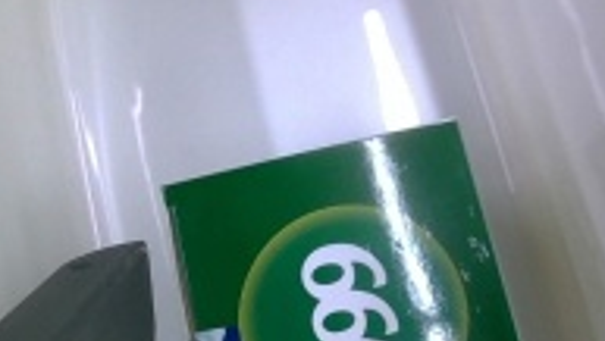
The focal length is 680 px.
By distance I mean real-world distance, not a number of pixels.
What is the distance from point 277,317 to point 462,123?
113 mm

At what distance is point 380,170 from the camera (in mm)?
169

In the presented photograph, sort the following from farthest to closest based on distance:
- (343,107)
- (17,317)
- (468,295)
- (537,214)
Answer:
(343,107)
(537,214)
(468,295)
(17,317)

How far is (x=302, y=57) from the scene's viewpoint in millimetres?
253

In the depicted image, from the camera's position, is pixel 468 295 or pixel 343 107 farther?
pixel 343 107

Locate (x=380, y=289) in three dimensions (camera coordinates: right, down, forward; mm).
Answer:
(19, 29, 161)

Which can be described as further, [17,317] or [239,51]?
[239,51]

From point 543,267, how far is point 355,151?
0.288 ft

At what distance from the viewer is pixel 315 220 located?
167mm

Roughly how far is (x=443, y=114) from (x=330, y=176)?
3.41 inches

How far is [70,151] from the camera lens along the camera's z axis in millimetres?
245

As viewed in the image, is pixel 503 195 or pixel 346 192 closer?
pixel 346 192

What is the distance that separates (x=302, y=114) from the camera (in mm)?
247

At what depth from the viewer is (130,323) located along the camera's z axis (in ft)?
0.301

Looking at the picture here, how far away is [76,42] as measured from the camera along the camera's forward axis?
26.3 cm

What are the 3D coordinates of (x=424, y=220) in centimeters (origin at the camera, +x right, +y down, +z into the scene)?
(3.0, 1.2, 16.4)

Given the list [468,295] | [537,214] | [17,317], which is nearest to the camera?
[17,317]

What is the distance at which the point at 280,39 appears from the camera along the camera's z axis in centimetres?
25.6

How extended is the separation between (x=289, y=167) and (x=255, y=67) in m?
0.091

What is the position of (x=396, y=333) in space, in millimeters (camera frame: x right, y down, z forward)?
(22, 39, 158)

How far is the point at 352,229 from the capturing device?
16.5 cm

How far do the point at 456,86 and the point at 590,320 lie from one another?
94 mm

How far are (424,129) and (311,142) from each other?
78mm
